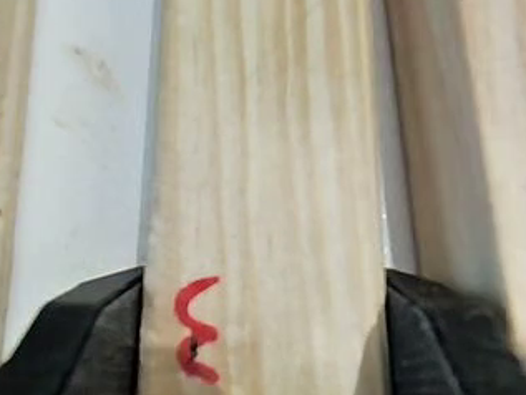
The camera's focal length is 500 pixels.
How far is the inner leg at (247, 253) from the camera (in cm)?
8.6
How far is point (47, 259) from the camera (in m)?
0.105
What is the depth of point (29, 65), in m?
0.114
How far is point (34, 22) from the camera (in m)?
0.116
